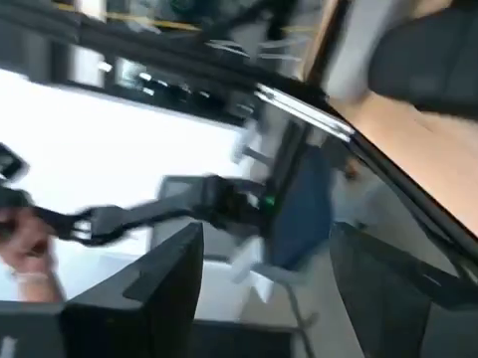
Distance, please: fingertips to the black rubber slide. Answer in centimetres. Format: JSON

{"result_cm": 18.9}

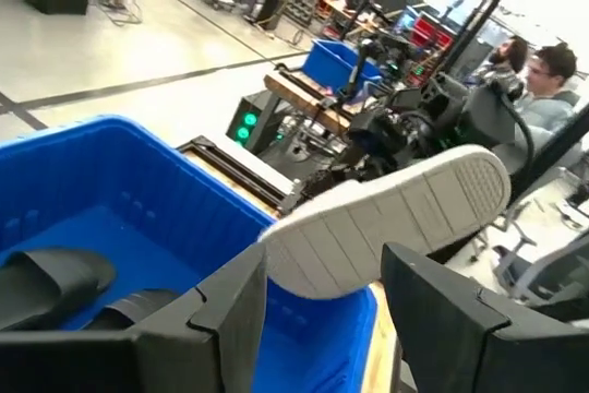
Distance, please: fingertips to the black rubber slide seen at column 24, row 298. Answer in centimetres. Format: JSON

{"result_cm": 44.9}

